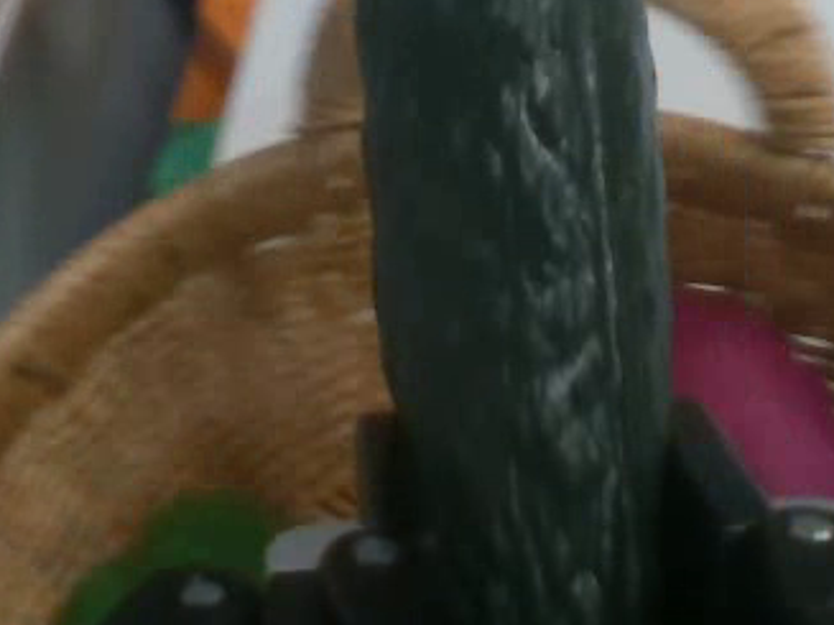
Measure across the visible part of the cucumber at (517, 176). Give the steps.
Physical size ~ 3.0 cm
Edges: (370, 191), (659, 163)
Apparent size = sqrt((659 - 370)**2 + (191 - 163)**2) = 290 px
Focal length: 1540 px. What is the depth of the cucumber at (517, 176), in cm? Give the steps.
Depth = focal length * physical size / apparent size = 1540 * 3.0 / 290 = 15.9 cm
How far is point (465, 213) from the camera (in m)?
0.153
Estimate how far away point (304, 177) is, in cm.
33.0
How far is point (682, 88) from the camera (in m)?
0.389
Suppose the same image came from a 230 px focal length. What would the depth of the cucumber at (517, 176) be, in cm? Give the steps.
Depth = focal length * physical size / apparent size = 230 * 3.0 / 290 = 2.4 cm
